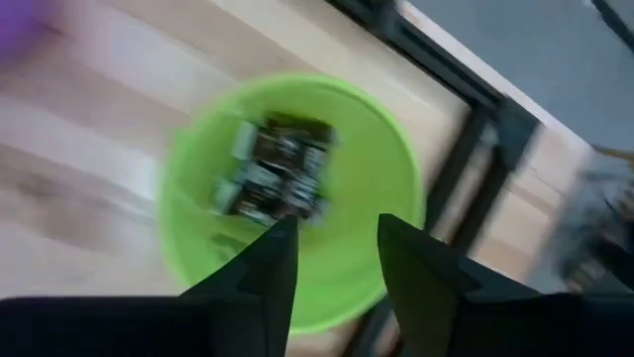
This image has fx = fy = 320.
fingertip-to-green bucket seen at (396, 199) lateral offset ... Right by 4.2 cm.
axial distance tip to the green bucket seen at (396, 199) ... 9.7 cm.
